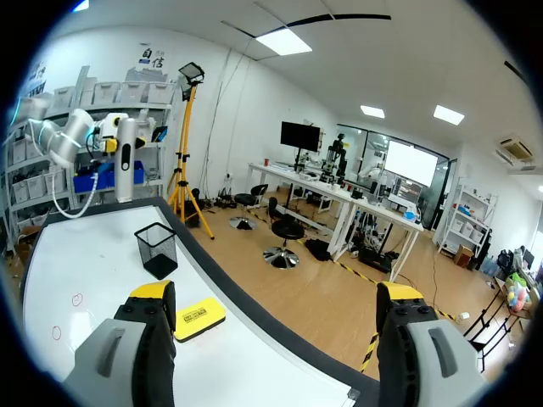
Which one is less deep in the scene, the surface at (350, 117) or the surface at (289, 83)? Looking at the surface at (350, 117) and the surface at (289, 83), what sits nearer the lens is the surface at (289, 83).
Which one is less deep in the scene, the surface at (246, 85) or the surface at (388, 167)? Looking at the surface at (246, 85) and the surface at (388, 167), what sits nearer the lens is the surface at (388, 167).
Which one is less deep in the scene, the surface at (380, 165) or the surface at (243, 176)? Looking at the surface at (380, 165) and the surface at (243, 176), what sits nearer the lens is the surface at (380, 165).
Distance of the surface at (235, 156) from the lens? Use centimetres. The surface at (235, 156) sits 297 cm from the camera.
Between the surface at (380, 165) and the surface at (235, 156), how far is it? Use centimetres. The surface at (380, 165) lies at a distance from the surface at (235, 156) of about 242 cm.
